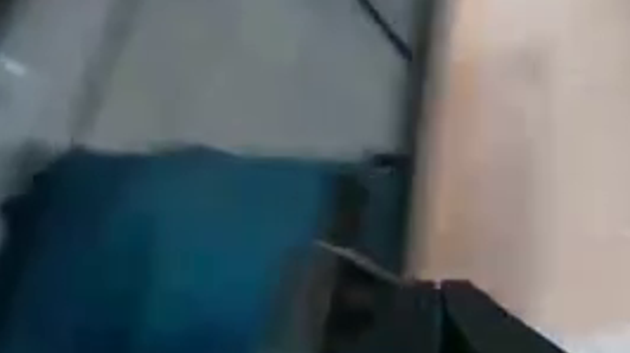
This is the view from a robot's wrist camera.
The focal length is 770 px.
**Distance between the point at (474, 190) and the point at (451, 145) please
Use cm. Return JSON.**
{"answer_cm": 2.6}

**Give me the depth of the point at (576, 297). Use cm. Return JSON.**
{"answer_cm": 22.6}

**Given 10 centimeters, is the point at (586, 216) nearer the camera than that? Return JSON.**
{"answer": false}

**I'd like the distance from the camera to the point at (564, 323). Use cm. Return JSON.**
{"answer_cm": 22.4}

